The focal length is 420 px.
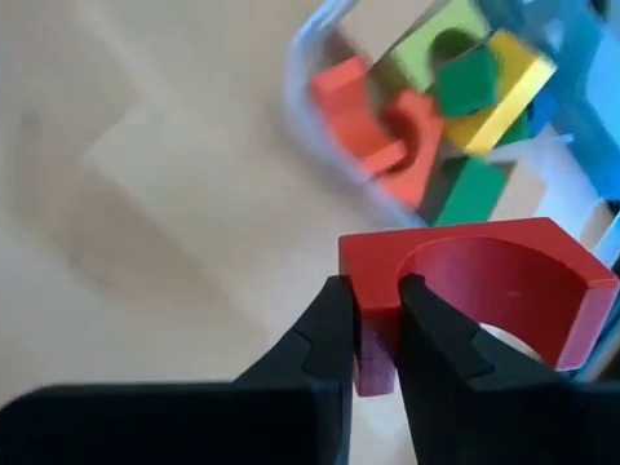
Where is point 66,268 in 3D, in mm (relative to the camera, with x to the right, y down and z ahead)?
(-128, 19, 227)

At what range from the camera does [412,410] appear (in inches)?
3.42

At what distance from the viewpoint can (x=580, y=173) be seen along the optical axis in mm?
297

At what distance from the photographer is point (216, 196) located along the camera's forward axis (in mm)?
242

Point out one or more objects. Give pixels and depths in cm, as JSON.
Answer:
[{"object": "red arch-shaped block", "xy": [486, 291], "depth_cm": 11.3}, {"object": "red arch", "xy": [373, 258], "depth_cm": 10.5}]

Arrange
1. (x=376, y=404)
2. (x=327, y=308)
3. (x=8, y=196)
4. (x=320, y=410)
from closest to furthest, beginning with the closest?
(x=320, y=410)
(x=327, y=308)
(x=8, y=196)
(x=376, y=404)

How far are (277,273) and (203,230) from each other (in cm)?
5.0

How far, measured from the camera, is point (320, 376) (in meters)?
0.060

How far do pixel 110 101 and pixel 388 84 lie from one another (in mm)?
152

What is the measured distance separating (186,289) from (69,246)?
0.211 ft

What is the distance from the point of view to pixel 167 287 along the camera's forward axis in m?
0.239

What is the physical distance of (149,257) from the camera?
236 mm

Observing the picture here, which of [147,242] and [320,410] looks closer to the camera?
[320,410]

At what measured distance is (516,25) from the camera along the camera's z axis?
0.835 feet

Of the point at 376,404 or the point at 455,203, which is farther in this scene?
the point at 376,404

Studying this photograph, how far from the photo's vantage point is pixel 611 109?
276 millimetres

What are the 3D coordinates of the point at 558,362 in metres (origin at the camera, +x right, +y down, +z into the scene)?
(0.064, 0.033, 0.104)

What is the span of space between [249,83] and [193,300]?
0.129 meters
